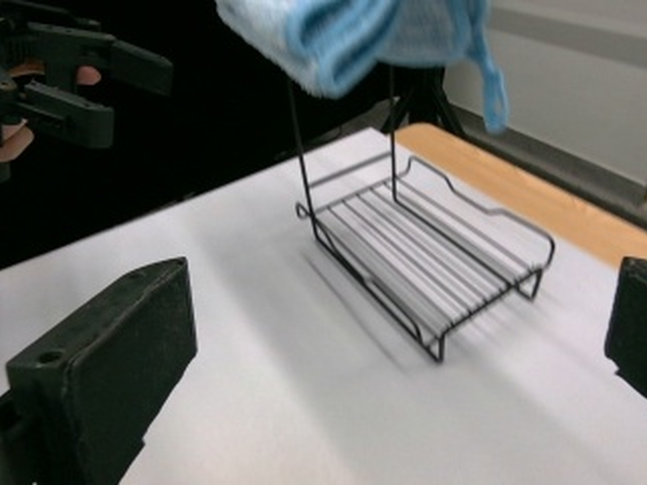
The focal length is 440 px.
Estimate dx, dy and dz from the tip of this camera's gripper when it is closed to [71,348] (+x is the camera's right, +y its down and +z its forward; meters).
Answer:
(-0.052, 0.008, -0.048)

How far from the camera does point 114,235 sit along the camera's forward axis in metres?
0.52

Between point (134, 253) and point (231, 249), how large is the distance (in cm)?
10.7

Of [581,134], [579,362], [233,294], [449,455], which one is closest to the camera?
[449,455]

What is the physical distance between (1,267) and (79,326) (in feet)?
5.32

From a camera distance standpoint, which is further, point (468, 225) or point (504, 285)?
point (468, 225)

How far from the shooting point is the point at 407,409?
31.3 centimetres

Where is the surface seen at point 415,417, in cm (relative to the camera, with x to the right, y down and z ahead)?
(6.6, 12.4, 30.7)

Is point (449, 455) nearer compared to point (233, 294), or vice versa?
point (449, 455)

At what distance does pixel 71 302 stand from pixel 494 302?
0.39 meters

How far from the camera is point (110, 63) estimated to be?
0.31 metres

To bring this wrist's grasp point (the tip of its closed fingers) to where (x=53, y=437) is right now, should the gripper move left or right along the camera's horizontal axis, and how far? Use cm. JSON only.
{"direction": "left", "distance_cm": 5.4}

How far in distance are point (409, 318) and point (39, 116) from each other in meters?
0.29

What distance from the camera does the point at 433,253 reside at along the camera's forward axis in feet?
1.41

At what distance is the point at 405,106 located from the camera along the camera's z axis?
1.47 m

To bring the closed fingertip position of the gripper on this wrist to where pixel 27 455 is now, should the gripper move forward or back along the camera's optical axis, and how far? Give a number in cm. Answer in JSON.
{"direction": "back", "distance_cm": 5.2}

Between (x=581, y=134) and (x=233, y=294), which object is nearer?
(x=233, y=294)

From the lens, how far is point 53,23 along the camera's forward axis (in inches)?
11.92

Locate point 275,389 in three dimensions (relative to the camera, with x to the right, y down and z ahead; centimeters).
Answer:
(-3.6, 11.2, 34.1)

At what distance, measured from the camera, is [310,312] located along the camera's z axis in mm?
394

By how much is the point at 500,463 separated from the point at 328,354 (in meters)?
0.15

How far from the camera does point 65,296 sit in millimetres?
453

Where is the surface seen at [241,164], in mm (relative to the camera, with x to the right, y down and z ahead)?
(-301, -290, 1667)

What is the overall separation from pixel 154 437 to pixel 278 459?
0.307ft

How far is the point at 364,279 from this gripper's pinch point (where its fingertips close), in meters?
0.30

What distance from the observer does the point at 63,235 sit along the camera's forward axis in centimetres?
145.2

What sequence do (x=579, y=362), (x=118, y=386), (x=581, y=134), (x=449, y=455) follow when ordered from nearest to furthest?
1. (x=118, y=386)
2. (x=449, y=455)
3. (x=579, y=362)
4. (x=581, y=134)
